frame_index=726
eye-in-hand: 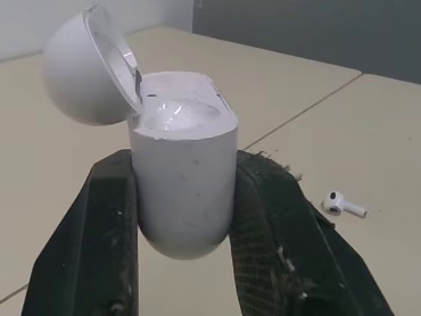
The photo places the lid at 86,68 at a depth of 8cm.
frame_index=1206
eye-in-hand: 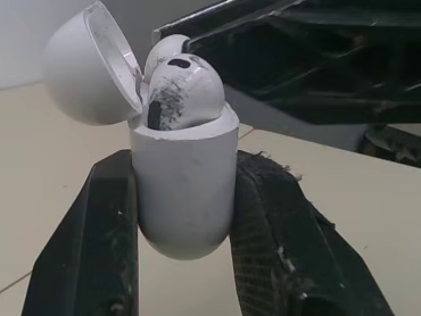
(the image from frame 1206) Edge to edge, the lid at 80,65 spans 2cm.
